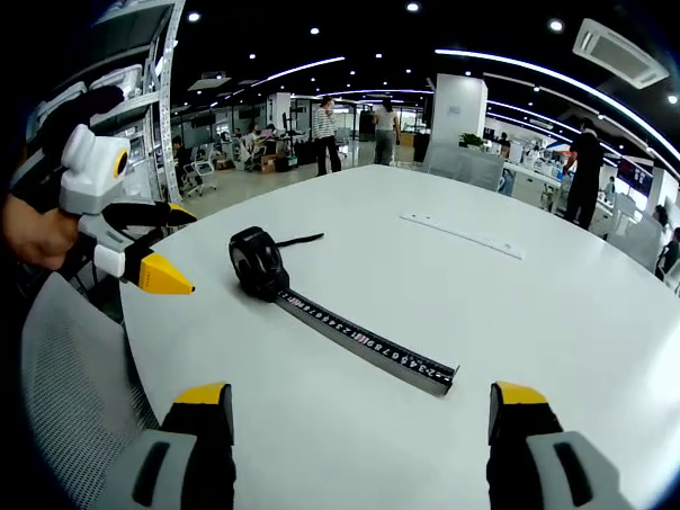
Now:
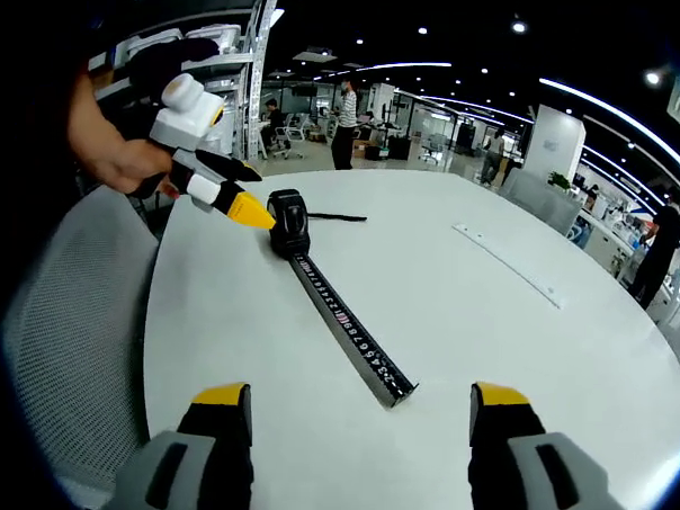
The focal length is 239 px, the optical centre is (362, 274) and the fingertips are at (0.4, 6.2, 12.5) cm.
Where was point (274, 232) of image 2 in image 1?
[246, 277]
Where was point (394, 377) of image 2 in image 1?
[435, 369]
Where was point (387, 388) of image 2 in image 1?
[436, 381]
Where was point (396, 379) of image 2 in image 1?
[438, 370]
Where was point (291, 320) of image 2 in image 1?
[305, 355]
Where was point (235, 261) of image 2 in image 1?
[219, 319]
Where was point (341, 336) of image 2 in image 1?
[370, 355]
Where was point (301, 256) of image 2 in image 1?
[285, 293]
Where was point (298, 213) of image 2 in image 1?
[272, 250]
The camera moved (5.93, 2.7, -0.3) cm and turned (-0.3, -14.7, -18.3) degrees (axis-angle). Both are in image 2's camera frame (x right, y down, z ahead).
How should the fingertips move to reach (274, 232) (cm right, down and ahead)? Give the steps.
In image 1: (246, 277)
Lens distortion: small
With the camera's turn undone = (246, 277) rotated by (0.3, 14.7, 18.3) degrees = (318, 251)
Disparity in x = 318 - 274 = 44 px
Pixels from centre = 318 - 362 = -44 px
Depth = (focal length * move right - pixels from centre * move ahead) / disparity = (239 * 5.93 - (-44) * (-0.3)) / 44 = (1417.27 - 13.2) / 44 = 1404.07 / 44 = 31.9 cm
Right of the camera ≈ -12.6 cm
Down from the camera ≈ -5.9 cm
Offset = (right, down, depth) - fingertips = (-12.6, -5.9, 31.9) - (0.4, 6.2, 12.5) = (-13.0, -12.1, 19.4) cm
Between the fingers? no
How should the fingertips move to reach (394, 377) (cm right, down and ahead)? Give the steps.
In image 1: (435, 369)
Lens distortion: small
With the camera's turn undone = (435, 369) rotated by (0.3, 14.7, 18.3) degrees = (469, 407)
Disparity in x = 469 - 394 = 75 px
Pixels from centre = 469 - 362 = 107 px
Depth = (focal length * move right - pixels from centre * move ahead) / disparity = (239 * 5.93 - 107 * (-0.3)) / 75 = (1417.27 - (-32.1)) / 75 = 1449.37 / 75 = 19.3 cm
Right of the camera ≈ 2.8 cm
Down from the camera ≈ 9.0 cm
Offset = (right, down, depth) - fingertips = (2.8, 9.0, 19.3) - (0.4, 6.2, 12.5) = (2.4, 2.8, 6.8) cm
Between the fingers? no
